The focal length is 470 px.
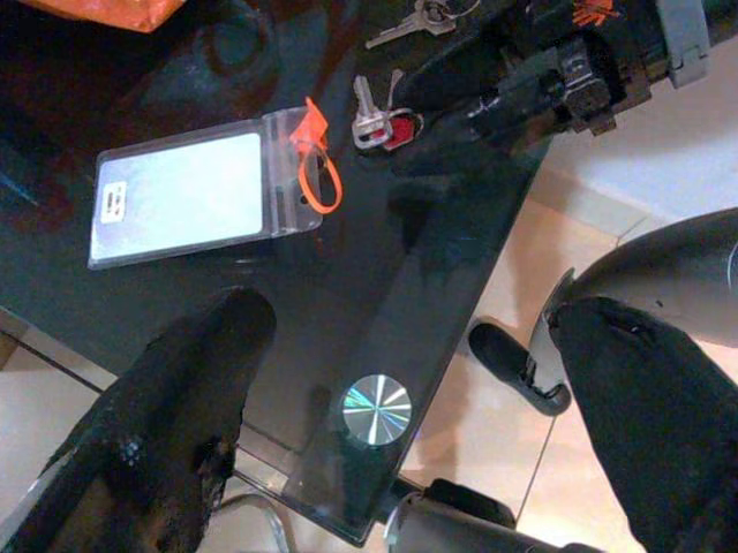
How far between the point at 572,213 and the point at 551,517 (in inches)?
20.31

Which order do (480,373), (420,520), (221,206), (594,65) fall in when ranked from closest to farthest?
(594,65), (221,206), (420,520), (480,373)

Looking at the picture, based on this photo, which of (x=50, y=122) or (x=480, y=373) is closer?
(x=50, y=122)

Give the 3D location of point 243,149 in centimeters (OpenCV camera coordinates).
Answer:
(-6.4, -6.3, 22.5)

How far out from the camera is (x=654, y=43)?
0.508 ft

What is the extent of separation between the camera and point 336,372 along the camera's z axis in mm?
219

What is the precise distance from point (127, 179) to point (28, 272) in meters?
0.066

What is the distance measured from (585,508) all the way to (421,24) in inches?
29.41

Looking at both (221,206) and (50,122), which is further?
(50,122)

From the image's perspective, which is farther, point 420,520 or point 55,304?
point 420,520

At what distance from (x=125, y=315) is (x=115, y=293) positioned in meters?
0.012

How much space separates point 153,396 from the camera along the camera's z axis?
0.063m

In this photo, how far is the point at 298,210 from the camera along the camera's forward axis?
0.210m

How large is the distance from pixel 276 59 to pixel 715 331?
1.111 ft

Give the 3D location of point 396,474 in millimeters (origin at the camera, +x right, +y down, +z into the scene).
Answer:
(9, 87, 208)

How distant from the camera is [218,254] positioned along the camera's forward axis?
22.7 cm

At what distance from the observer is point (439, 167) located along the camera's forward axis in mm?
210

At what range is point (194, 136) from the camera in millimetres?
232

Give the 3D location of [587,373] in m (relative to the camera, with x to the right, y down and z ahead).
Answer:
(0.039, 0.018, 0.087)

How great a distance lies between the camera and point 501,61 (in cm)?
20.0

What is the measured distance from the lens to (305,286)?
0.228 meters

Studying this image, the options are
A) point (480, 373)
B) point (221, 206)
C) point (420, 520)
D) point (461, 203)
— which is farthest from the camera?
point (480, 373)
